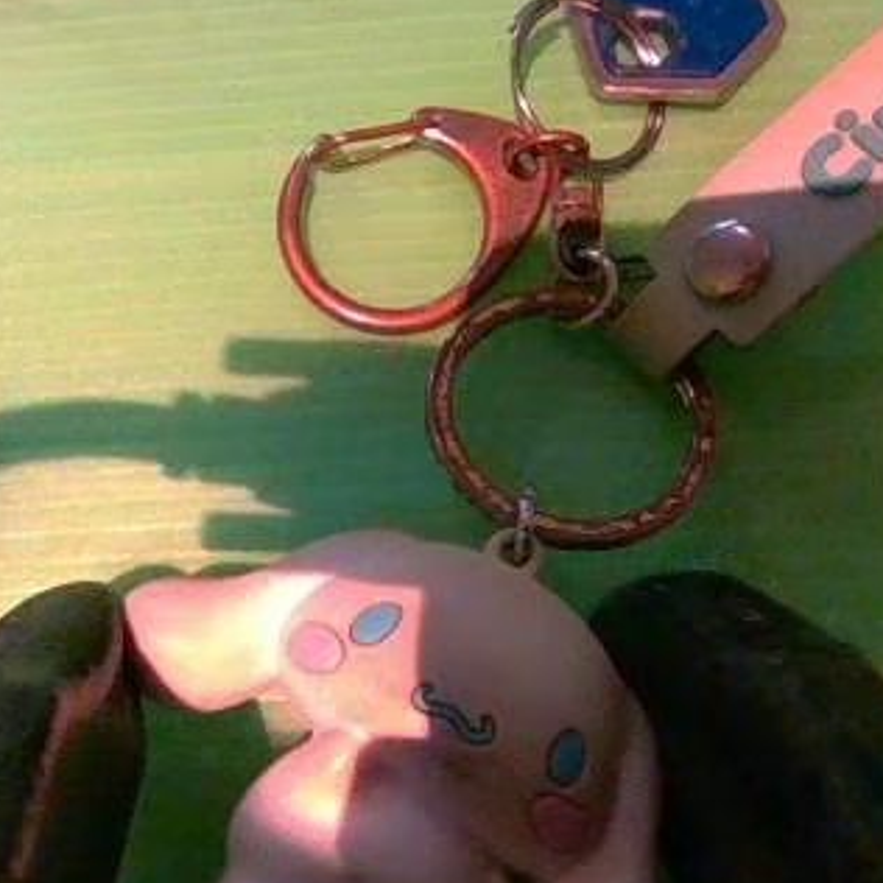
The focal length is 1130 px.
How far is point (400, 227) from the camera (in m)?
0.12
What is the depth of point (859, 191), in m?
0.10
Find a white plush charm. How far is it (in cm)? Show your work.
Position in the image: (479, 750)
Edge pixels: (231, 857), (651, 752)
Span in pixels = √((651 - 231)² + (857 - 752)²) = 433 px
Actual span ≈ 3.5 cm
Depth = focal length × actual span / span in pixels = 1130 × 3.5 / 433 = 9.1 cm
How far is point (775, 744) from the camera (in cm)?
7.3
